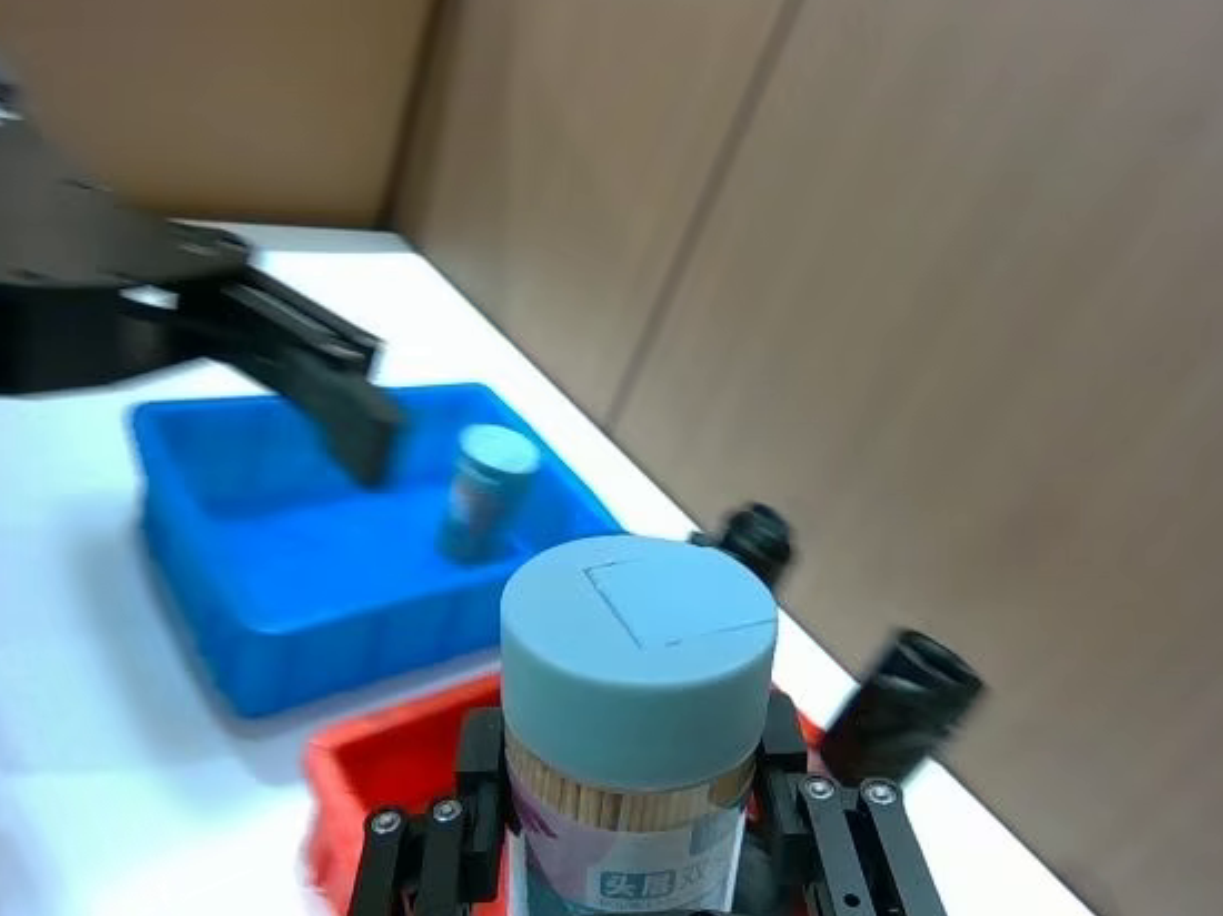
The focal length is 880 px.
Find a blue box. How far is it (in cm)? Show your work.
Position in the image: (312, 585)
Edge pixels: (161, 573), (552, 453)
Span in pixels = √((552 − 161)² + (573 − 453)²) = 409 px
True span ≈ 23.2 cm
Depth = focal length × true span ÷ span in pixels = 880 × 23.2 ÷ 409 = 49.9 cm
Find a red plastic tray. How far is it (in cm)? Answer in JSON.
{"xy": [376, 759], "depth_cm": 36.8}
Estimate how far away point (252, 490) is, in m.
0.530
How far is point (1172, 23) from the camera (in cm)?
43.7
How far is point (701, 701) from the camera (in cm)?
12.5
